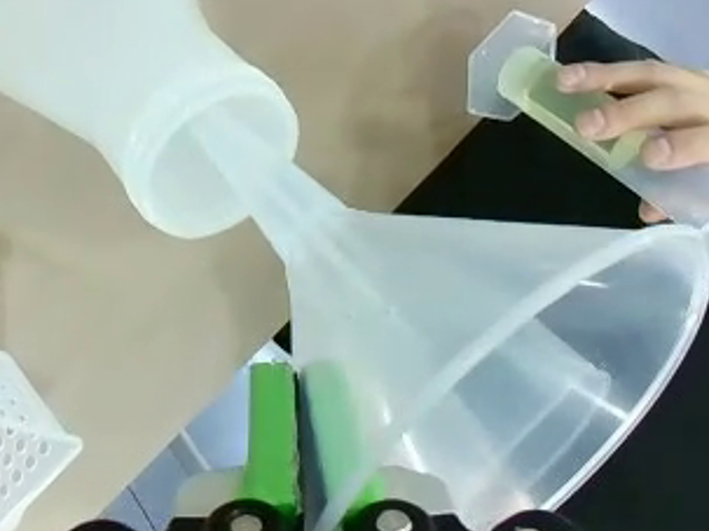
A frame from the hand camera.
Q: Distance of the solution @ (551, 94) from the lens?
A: 41.7 cm
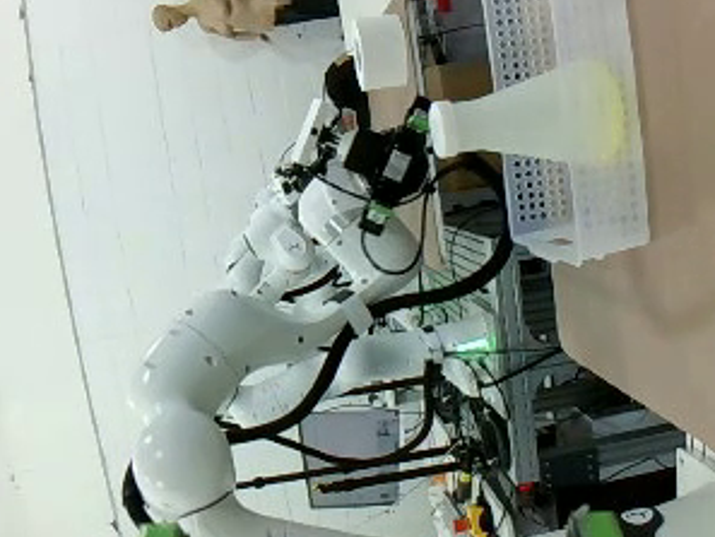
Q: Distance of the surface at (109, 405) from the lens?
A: 434.3 cm
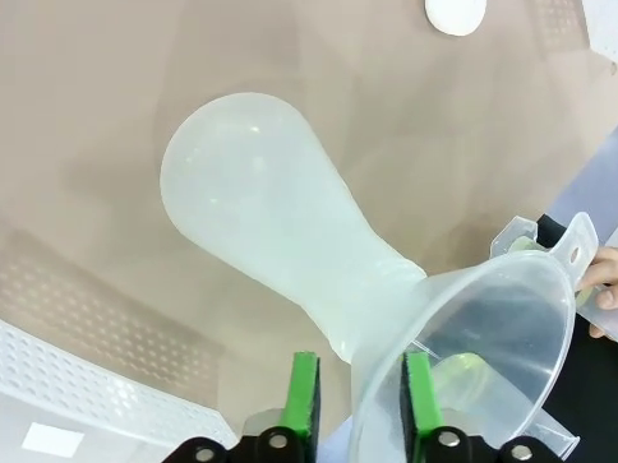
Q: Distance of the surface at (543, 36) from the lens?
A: 37.9 cm
